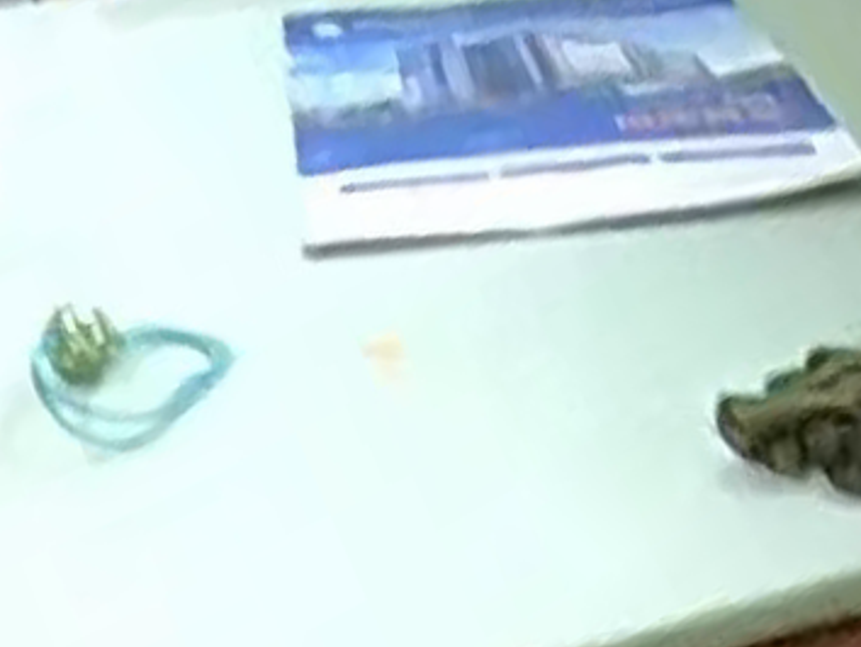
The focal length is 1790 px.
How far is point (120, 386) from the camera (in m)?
0.53
